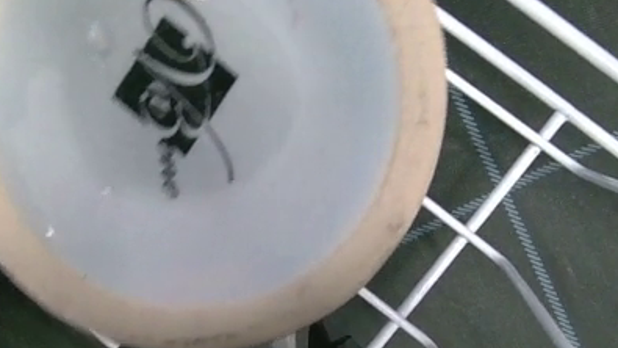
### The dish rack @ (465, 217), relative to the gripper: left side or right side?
Right for the dish rack @ (465, 217).

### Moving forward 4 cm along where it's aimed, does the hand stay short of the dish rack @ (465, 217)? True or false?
True.

